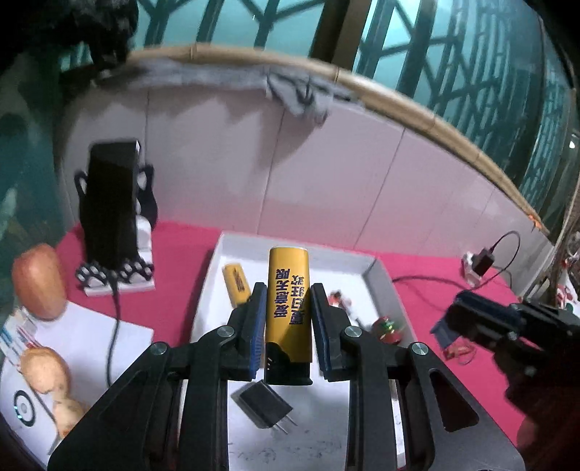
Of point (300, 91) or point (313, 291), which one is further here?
point (300, 91)

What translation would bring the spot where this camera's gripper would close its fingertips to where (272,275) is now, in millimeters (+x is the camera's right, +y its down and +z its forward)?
(-8, -14, -7)

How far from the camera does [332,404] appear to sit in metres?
0.182

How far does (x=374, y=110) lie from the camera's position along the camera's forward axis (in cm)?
30.8

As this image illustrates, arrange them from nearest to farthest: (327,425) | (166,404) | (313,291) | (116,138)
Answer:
1. (166,404)
2. (313,291)
3. (327,425)
4. (116,138)

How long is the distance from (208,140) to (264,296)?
0.834 ft

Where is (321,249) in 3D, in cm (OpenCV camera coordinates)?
(5.1, 1.7, 33.1)

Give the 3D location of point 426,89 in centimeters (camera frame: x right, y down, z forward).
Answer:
(40.0, -42.8, 44.6)

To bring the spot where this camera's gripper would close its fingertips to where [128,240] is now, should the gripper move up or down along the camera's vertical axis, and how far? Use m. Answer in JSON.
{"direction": "up", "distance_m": 0.032}

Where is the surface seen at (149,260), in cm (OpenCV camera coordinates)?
(-18.5, 3.0, 25.8)

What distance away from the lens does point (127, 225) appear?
0.212 metres

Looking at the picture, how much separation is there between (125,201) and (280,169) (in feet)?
0.716

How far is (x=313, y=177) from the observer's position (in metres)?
0.335

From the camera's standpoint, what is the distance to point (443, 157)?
33.7 cm

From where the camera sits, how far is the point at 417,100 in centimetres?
46.4

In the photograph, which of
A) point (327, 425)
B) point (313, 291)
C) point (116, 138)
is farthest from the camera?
point (116, 138)

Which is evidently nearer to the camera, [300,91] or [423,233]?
[300,91]

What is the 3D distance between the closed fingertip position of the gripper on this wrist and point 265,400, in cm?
11.4

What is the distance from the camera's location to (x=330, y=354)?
72 millimetres

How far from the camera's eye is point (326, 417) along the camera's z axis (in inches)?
6.68

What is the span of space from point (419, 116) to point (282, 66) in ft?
0.849

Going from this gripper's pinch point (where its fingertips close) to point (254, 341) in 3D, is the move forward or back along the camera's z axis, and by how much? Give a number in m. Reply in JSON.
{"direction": "back", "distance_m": 0.053}

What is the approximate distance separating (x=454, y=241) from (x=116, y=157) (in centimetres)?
72.4

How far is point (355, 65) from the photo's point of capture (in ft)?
1.356

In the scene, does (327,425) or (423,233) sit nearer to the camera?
(327,425)

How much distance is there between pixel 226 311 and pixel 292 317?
0.543 ft

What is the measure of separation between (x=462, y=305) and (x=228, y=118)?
31.8 centimetres
